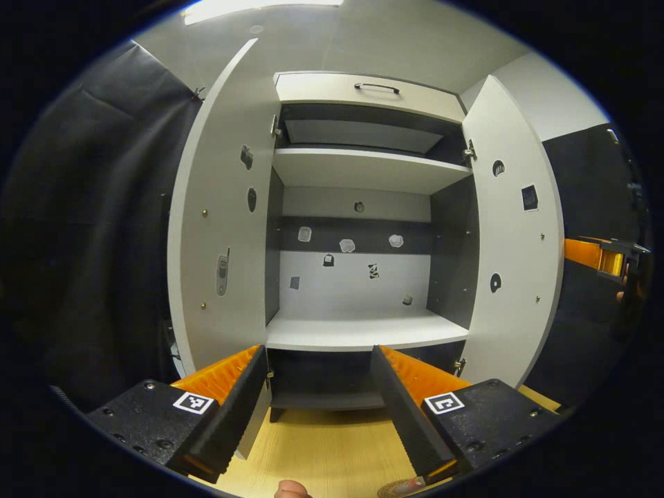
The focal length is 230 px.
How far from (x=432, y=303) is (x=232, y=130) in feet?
2.25

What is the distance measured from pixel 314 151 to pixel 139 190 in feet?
1.77

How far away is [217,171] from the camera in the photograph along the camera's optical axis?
0.612 feet

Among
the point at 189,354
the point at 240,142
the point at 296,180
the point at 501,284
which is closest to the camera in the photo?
the point at 189,354

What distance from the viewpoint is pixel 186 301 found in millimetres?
144

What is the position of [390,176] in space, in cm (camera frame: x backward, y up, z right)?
(-53.8, 21.4, 15.4)

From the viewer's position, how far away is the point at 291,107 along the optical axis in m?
0.42

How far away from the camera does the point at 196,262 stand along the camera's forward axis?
0.532 feet

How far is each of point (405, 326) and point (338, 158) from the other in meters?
0.48

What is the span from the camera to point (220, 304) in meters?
0.21

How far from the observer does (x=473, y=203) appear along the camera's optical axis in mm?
430

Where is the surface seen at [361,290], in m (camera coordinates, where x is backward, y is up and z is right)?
(-0.660, -0.142, 0.090)

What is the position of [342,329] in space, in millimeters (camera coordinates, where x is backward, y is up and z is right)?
(-498, -219, 27)

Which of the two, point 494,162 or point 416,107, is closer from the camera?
point 494,162

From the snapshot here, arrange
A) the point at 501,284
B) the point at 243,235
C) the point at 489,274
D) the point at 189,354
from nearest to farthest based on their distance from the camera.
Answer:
1. the point at 189,354
2. the point at 243,235
3. the point at 501,284
4. the point at 489,274

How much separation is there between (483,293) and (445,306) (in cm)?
18.5

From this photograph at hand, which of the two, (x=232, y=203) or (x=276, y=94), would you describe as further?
(x=276, y=94)

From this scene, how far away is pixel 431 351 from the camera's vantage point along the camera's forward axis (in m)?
0.54

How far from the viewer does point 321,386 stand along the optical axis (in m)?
0.48

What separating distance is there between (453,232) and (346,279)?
0.35 meters

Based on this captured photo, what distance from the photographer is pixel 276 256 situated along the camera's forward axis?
0.58 metres

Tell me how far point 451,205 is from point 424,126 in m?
0.26

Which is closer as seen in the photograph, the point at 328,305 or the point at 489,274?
the point at 489,274
